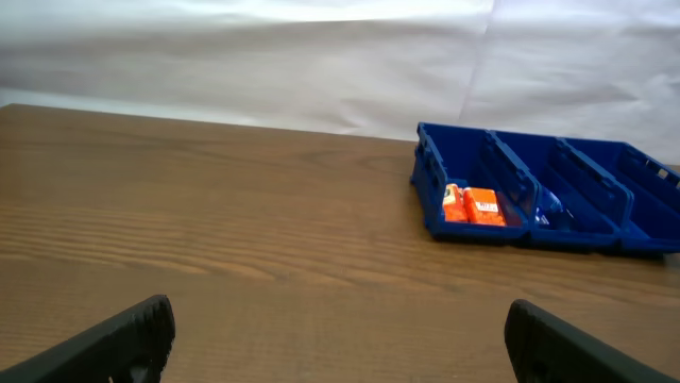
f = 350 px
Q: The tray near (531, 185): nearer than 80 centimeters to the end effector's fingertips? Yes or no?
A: Yes
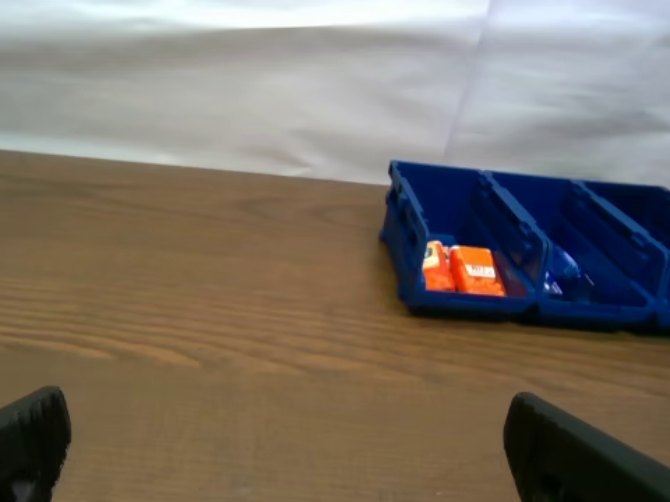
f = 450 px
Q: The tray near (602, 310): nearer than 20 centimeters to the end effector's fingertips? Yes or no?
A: No
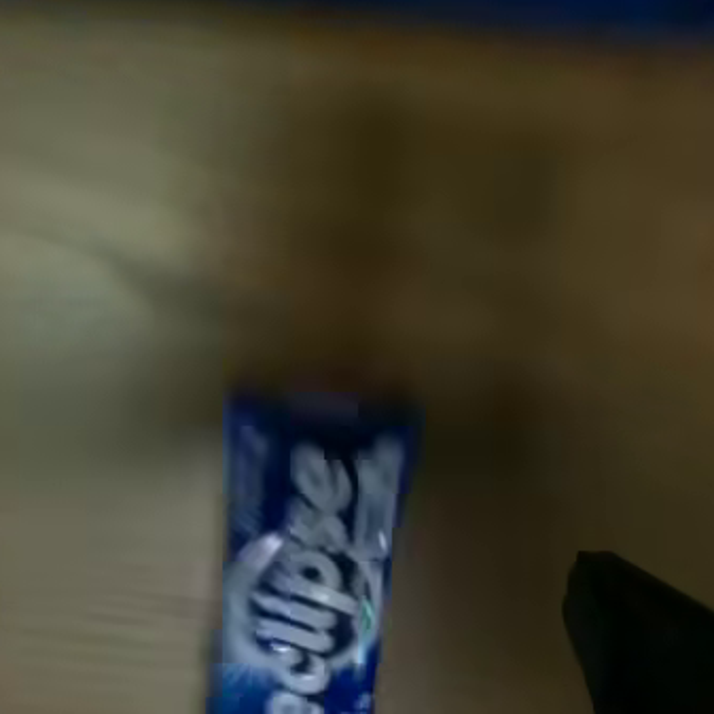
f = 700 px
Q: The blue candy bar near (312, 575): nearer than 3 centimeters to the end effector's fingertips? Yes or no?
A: No
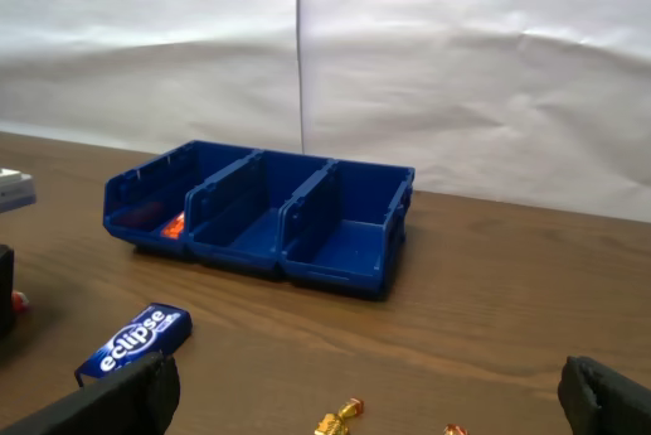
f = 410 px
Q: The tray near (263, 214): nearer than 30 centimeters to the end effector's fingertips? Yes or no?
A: No
